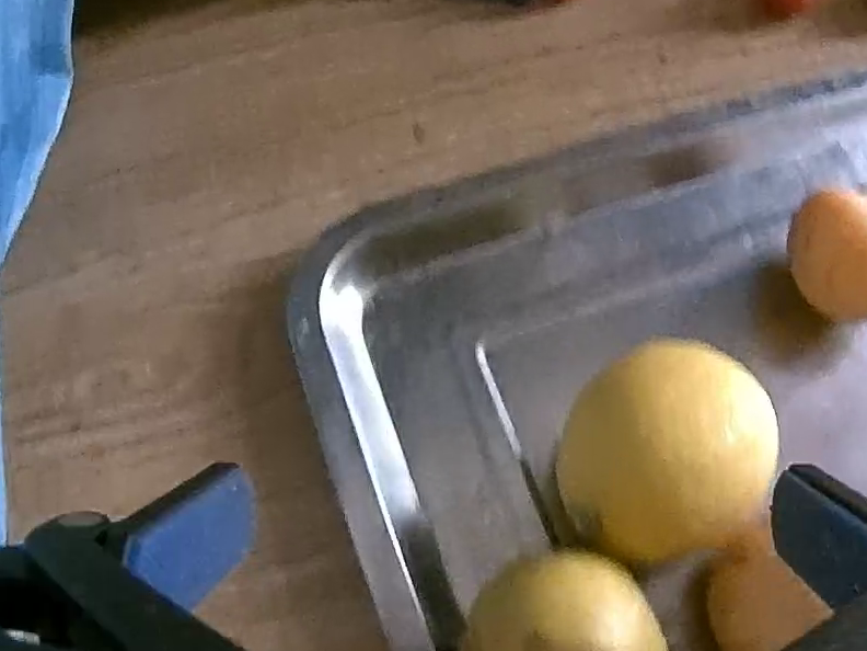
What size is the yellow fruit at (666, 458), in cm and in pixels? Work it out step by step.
Real size ≈ 5.5 cm
Endpoints: (641, 346), (689, 558)
Size in pixels = √((689 - 641)² + (558 - 346)²) = 217 px
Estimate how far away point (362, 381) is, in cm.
23.7
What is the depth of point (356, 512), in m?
0.207
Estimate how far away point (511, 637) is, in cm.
16.4
